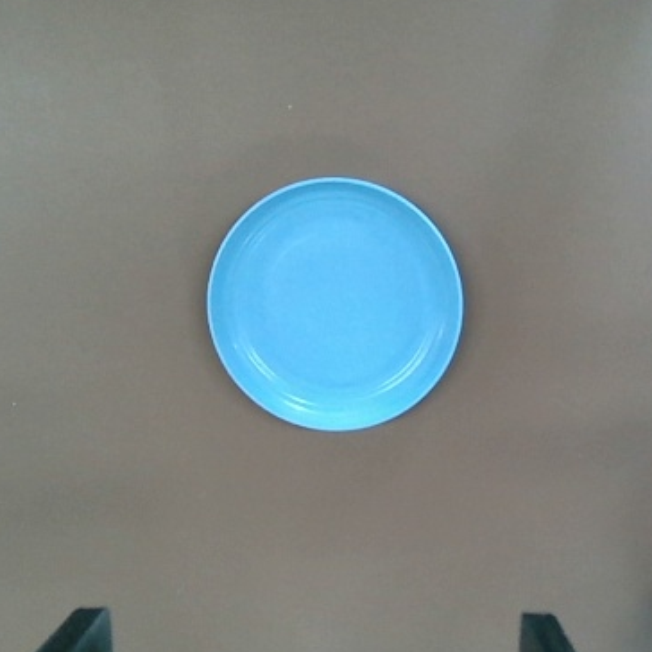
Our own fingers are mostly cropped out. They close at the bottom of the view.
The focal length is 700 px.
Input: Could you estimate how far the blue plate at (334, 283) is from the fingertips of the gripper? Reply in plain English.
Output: Measured from the fingertips, the blue plate at (334, 283) is 41.3 centimeters away.
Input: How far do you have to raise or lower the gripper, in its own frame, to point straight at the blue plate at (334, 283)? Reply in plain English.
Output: The gripper's vertical error to the blue plate at (334, 283), expressed in its own frame, is 8.8 centimeters up.
